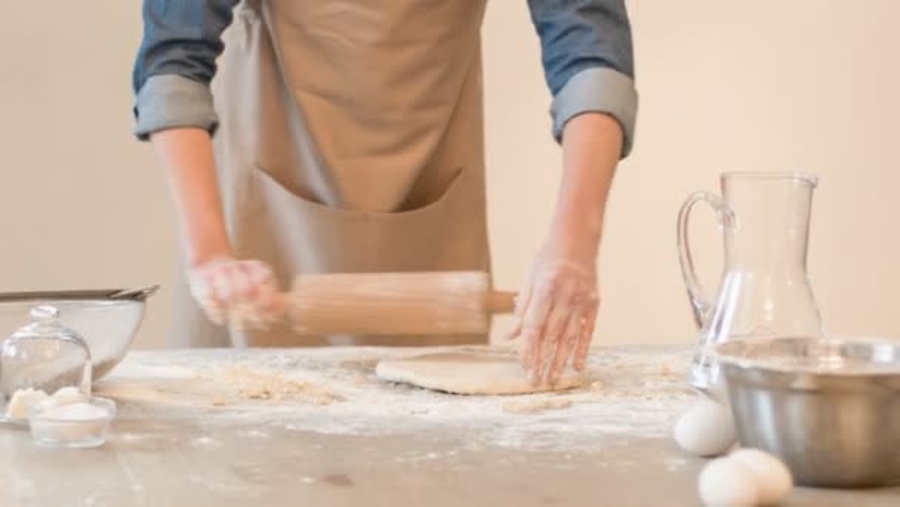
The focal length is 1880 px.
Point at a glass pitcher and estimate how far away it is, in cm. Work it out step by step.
Position in the image: (752, 264)
Endpoints: (717, 389), (773, 172)
Size in pixels = √((773 - 717)² + (389 - 172)²) = 224 px
Real size ≈ 21.6 cm
Depth = focal length · real size / size in pixels = 1880 · 21.6 / 224 = 181.3 cm
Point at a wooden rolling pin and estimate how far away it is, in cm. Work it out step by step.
Position in the image: (395, 304)
Endpoints: (286, 304), (514, 301)
Size in pixels = √((514 - 286)² + (304 - 301)²) = 228 px
Real size ≈ 26.0 cm
Depth = focal length · real size / size in pixels = 1880 · 26.0 / 228 = 214.4 cm
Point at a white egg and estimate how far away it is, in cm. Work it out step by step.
Position in the image: (705, 429)
Endpoints: (674, 433), (733, 426)
Size in pixels = √((733 - 674)² + (433 - 426)²) = 59 px
Real size ≈ 5.3 cm
Depth = focal length · real size / size in pixels = 1880 · 5.3 / 59 = 168.9 cm
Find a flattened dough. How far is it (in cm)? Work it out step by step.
Position in the image: (468, 374)
Endpoints: (376, 368), (583, 381)
Size in pixels = √((583 - 376)² + (381 - 368)²) = 207 px
Real size ≈ 23.1 cm
Depth = focal length · real size / size in pixels = 1880 · 23.1 / 207 = 209.8 cm
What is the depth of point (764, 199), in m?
1.794
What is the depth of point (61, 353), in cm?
188.7
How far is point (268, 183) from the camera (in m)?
2.535
